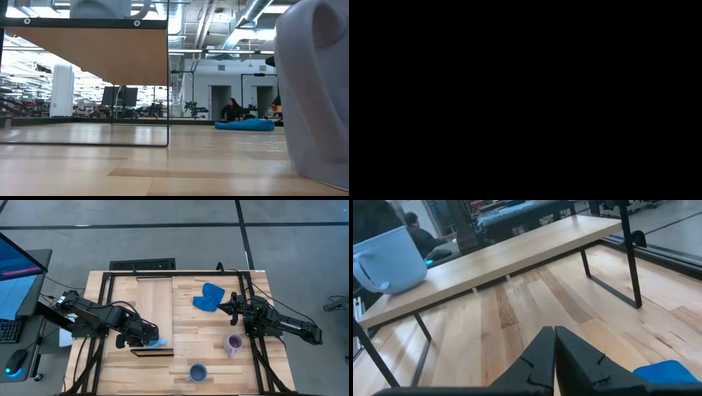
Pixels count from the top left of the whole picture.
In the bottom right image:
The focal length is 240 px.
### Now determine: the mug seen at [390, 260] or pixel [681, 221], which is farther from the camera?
pixel [681, 221]

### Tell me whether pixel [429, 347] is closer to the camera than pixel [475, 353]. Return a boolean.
false

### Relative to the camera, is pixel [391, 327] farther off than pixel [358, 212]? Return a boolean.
true

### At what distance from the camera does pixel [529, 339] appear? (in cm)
42.9 centimetres

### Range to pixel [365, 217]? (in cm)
39.7 centimetres

